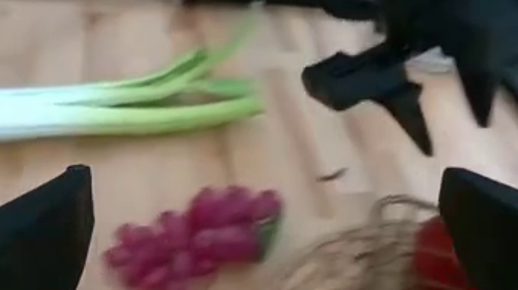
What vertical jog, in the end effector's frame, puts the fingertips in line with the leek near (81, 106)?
Down by 101 millimetres.
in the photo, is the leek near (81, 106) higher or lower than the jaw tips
Higher.
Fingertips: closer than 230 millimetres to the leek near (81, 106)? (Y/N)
N.
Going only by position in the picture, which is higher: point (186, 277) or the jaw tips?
The jaw tips.
